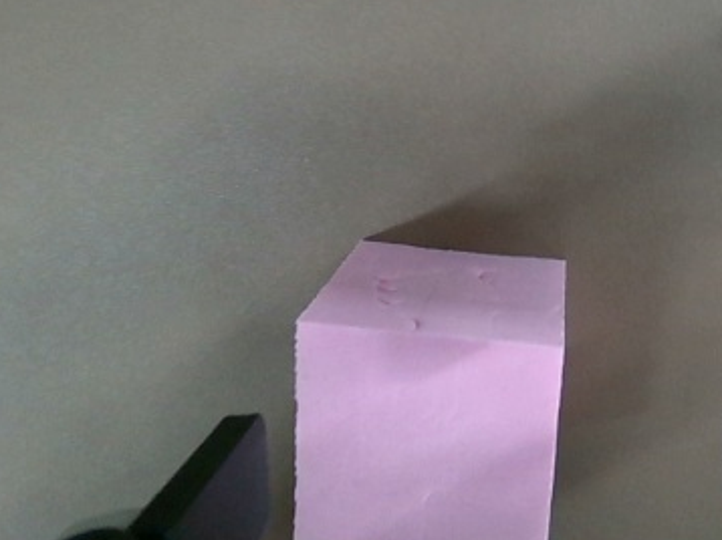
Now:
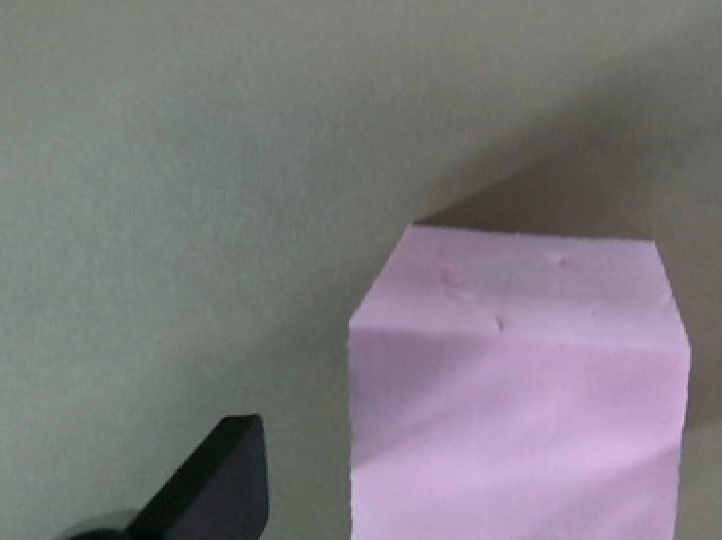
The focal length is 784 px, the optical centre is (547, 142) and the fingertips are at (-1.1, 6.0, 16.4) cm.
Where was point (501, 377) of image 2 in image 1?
[414, 367]
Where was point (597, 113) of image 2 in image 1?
[520, 152]
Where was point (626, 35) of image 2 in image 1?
[543, 88]
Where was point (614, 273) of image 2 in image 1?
[522, 286]
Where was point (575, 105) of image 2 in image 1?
[501, 145]
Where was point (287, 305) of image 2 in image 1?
[256, 304]
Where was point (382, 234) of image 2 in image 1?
[338, 248]
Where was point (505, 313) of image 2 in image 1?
[423, 315]
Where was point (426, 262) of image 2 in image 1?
[368, 272]
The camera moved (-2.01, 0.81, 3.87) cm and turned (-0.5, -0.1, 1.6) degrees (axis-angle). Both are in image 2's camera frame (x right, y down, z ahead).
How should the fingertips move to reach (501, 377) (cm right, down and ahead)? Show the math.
Same point in image 1: (414, 367)
Lens distortion: small
With the camera's turn undone = (414, 367) rotated by (0.5, 0.1, -1.6) degrees = (422, 363)
Parallax in x = 422 - 501 = -79 px
Pixels from centre = 422 - 547 = -125 px
Depth = (focal length * move right - pixels from centre * move ahead) / parallax = (784 * (-2.01) - (-125) * 3.87) / (-79) = (-1575.84 - (-483.75)) / (-79) = -1092.09 / (-79) = 13.8 cm
Right of the camera = (x - centre x) * depth / focal length = (501 - 547) * 13.8 / 784 = -0.8 cm
Down from the camera = (y - centre y) * depth / focal length = (377 - 142) * 13.8 / 784 = 4.1 cm
Offset = (right, down, depth) - fingertips = (-0.8, 4.1, 13.8) - (-1.1, 6.0, 16.4) = (0.3, -1.9, -2.6) cm
If I closed now, would that point be between the fingertips? no
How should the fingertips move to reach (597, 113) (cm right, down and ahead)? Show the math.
Same point in image 1: (520, 152)
Lens distortion: small
With the camera's turn undone = (520, 152) rotated by (0.5, 0.1, -1.6) degrees = (522, 146)
Parallax in x = 522 - 597 = -75 px
Pixels from centre = 522 - 547 = -25 px
Depth = (focal length * move right - pixels from centre * move ahead) / parallax = (784 * (-2.01) - (-25) * 3.87) / (-75) = (-1575.84 - (-96.75)) / (-75) = -1479.09 / (-75) = 19.7 cm
Right of the camera = (x - centre x) * depth / focal length = (597 - 547) * 19.7 / 784 = 1.3 cm
Down from the camera = (y - centre y) * depth / focal length = (113 - 142) * 19.7 / 784 = -0.7 cm
Offset = (right, down, depth) - fingertips = (1.3, -0.7, 19.7) - (-1.1, 6.0, 16.4) = (2.4, -6.7, 3.3) cm
If I closed now, would that point be between the fingertips? no
